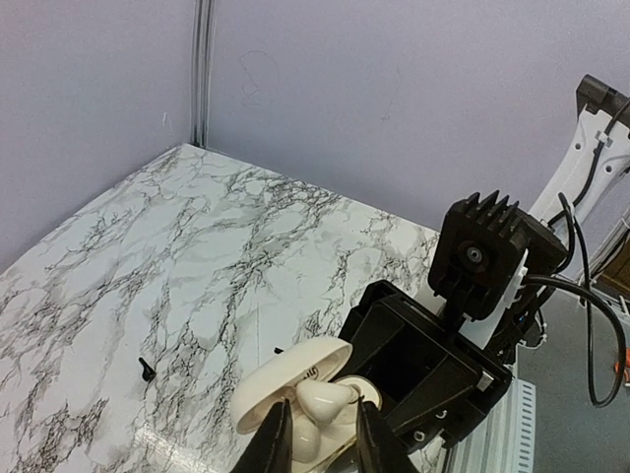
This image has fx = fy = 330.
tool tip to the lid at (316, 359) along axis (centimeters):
1.9
